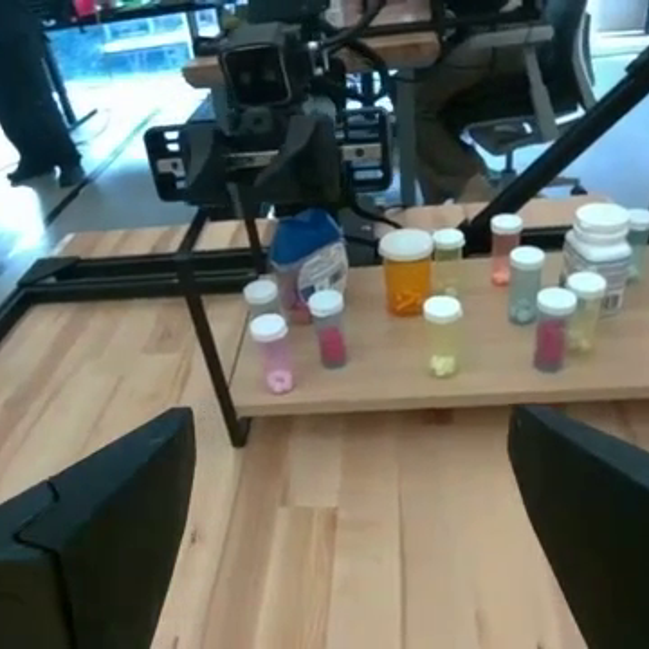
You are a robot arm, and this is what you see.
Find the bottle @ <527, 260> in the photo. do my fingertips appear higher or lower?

In the photo, the fingertips appear lower than the bottle @ <527, 260>.

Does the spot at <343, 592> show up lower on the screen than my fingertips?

Yes.

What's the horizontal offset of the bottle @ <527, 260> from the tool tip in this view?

Lining my fingers up with the bottle @ <527, 260> takes a sideways move of 16.9 centimetres right.

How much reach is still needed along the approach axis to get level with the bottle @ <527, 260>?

Depth-wise, along the approach, the bottle @ <527, 260> lies in front of the fingers by 35.3 centimetres.

